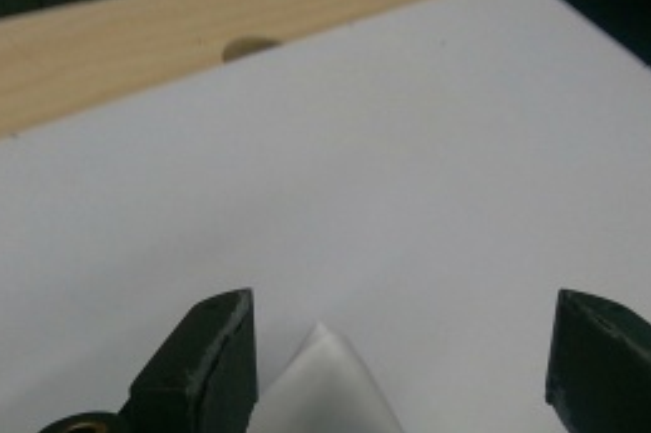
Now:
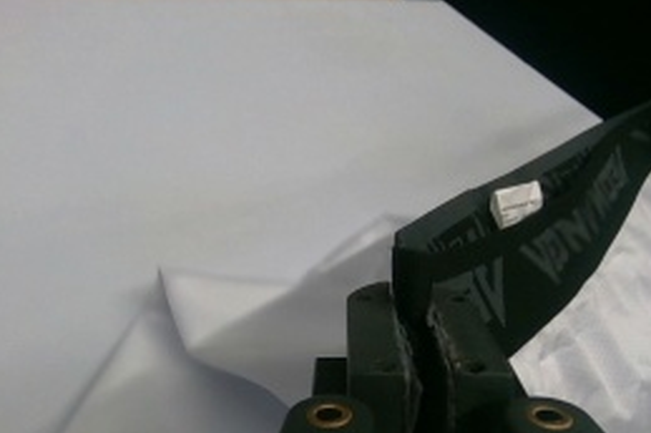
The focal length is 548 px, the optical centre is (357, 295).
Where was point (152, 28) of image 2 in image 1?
[51, 222]
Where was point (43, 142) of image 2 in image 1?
out of view
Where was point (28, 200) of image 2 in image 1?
out of view
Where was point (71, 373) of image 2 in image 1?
out of view
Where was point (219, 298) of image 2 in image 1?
out of view
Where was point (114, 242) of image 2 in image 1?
out of view
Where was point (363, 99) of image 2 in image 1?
[389, 265]
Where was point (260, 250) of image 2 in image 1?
out of view
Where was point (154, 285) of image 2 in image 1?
out of view
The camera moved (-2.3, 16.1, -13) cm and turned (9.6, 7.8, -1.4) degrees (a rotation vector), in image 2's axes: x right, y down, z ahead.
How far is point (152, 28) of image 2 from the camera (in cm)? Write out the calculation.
In image 1: (51, 222)
Lens distortion: small
With the camera's turn undone = (51, 222) rotated by (-9.6, -7.8, 1.4) degrees = (-51, 303)
Parallax in y = 303 - 28 = 275 px
Pixels from centre = 303 - 295 = 8 px
Depth = (focal length * move down - pixels from centre * move ahead) / parallax = (548 * 16.1 - 8 * (-13)) / 275 = (8822.8 - (-104)) / 275 = 8926.8 / 275 = 32.5 cm
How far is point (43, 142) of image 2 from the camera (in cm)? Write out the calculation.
In image 1: out of view, so can't triangulate
Depth ≈ 22.9 cm
